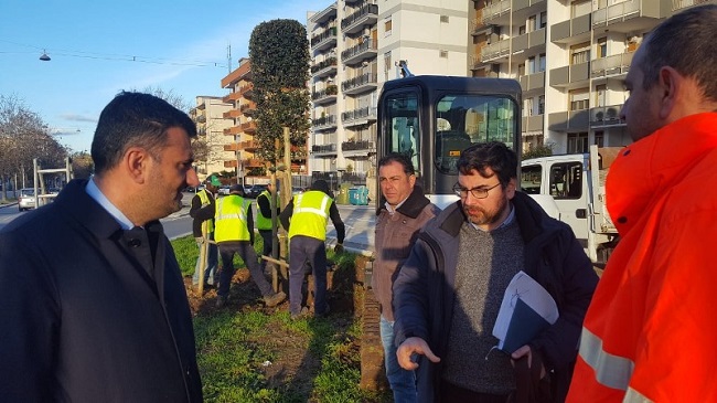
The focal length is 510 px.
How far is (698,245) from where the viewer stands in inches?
32.8

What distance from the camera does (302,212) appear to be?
276 inches

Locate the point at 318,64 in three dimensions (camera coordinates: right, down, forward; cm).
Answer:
(-451, -1533, 5753)

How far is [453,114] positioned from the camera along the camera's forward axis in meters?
6.95

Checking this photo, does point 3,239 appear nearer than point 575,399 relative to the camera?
No

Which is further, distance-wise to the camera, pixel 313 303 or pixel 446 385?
pixel 313 303

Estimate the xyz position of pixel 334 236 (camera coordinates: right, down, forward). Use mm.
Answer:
(-621, 924, 13438)

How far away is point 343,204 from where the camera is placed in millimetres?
33531

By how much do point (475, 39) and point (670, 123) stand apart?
44.0m

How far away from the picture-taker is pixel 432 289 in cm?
258

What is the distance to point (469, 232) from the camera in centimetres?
258

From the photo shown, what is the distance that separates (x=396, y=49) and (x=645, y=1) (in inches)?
827

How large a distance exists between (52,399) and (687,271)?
5.07ft

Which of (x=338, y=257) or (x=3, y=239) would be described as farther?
(x=338, y=257)

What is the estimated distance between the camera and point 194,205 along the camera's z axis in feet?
30.7

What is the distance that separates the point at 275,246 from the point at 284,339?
7.42ft

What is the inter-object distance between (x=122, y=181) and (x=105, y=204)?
9 cm

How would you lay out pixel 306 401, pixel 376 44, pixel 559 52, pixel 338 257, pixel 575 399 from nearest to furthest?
pixel 575 399, pixel 306 401, pixel 338 257, pixel 559 52, pixel 376 44

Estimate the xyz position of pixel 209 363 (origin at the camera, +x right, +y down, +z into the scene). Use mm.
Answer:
(-1529, 1658, 5250)

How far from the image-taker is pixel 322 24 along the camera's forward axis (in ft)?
194

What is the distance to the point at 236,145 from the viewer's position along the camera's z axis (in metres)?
76.6

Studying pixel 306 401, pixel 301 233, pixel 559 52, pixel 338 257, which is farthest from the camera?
pixel 559 52

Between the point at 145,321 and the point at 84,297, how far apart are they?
22 cm
